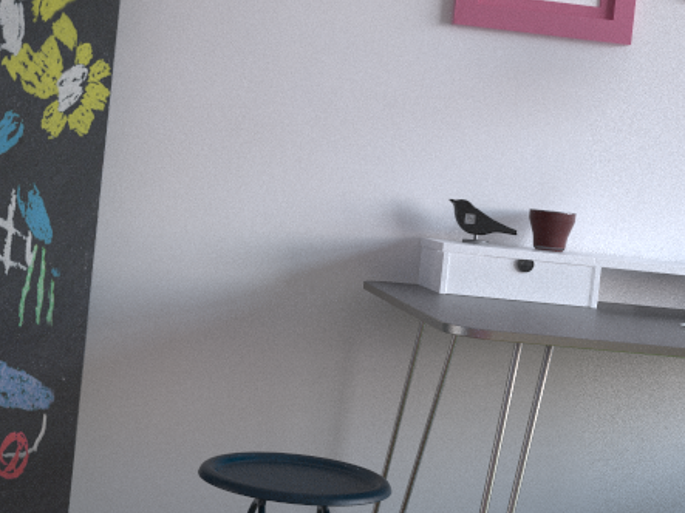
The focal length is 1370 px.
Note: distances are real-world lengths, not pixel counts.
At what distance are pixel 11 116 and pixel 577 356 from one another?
1.24m

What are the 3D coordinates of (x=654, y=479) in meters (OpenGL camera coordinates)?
(0.65, -0.46, -2.89)

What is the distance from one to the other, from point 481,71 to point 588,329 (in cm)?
80

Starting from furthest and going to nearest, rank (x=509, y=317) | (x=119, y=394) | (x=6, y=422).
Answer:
1. (x=119, y=394)
2. (x=6, y=422)
3. (x=509, y=317)

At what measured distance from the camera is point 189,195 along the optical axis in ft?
8.86

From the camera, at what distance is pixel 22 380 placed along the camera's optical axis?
8.20ft

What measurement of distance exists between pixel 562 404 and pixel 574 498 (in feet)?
0.65

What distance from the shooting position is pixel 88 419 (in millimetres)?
2699

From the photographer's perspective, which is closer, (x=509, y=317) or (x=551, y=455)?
(x=509, y=317)

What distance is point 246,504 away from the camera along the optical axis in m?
2.76

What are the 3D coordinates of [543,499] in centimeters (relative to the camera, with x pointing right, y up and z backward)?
(41, -50, -285)

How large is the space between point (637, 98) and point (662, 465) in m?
0.77

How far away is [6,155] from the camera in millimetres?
2504

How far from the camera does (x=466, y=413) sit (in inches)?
111

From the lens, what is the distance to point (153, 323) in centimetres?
271

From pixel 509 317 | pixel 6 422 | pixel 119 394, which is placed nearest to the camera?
pixel 509 317

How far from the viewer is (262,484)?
7.30ft

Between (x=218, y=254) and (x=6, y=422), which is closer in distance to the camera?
(x=6, y=422)

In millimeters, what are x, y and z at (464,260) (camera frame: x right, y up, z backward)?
(229, -7, -2586)

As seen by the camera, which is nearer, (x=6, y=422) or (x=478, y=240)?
(x=6, y=422)

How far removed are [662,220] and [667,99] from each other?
0.25 m

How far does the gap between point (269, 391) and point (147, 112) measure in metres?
0.61

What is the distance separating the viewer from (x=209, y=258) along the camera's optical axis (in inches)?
107
